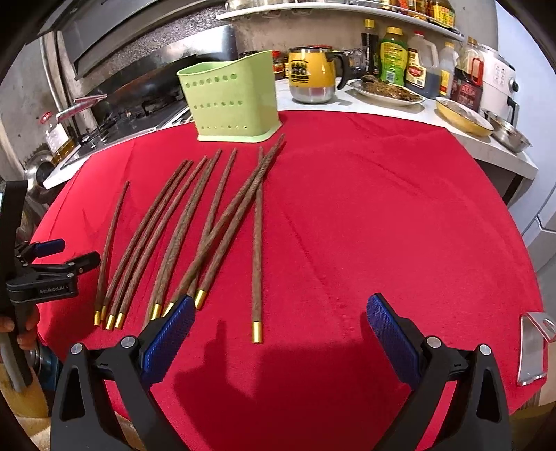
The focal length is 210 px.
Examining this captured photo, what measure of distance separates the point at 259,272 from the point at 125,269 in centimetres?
15.1

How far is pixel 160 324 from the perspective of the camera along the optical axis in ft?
0.259

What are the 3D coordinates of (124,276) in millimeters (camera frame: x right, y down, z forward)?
(-157, 40, 172)

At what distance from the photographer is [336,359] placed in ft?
0.406

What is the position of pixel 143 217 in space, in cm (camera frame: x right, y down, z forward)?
(-17.2, -2.5, 22.9)

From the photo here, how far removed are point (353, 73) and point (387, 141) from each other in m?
0.473

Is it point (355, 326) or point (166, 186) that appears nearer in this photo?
point (355, 326)

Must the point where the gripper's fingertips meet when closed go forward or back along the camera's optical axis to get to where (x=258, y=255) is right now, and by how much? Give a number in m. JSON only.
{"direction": "forward", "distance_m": 0.045}

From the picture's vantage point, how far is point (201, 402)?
0.110 meters

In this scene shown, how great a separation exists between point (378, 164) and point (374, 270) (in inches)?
6.01

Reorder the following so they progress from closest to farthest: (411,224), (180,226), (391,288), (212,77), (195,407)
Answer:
1. (195,407)
2. (391,288)
3. (411,224)
4. (180,226)
5. (212,77)

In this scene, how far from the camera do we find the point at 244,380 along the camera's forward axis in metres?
0.121

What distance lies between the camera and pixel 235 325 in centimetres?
14.6

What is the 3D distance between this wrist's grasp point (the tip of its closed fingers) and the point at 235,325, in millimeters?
47

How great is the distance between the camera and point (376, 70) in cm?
51.5

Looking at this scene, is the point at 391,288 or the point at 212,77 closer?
the point at 391,288

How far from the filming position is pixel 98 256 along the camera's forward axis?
17.6 centimetres

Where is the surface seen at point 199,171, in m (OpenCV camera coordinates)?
(-0.111, -0.089, 0.268)

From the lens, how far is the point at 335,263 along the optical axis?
16.8cm

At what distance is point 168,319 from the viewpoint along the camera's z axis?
0.084 meters

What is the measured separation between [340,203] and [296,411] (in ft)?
0.608

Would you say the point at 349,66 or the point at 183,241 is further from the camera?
the point at 349,66

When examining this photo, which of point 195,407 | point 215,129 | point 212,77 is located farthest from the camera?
point 215,129

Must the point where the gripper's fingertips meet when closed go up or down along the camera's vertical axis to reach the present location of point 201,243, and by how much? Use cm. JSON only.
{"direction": "up", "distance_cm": 3.1}

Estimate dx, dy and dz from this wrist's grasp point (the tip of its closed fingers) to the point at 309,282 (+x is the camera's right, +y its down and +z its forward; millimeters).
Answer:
(21, -2, 32)

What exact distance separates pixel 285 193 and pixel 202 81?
21.6 centimetres

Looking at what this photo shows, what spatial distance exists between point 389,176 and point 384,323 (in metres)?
0.196
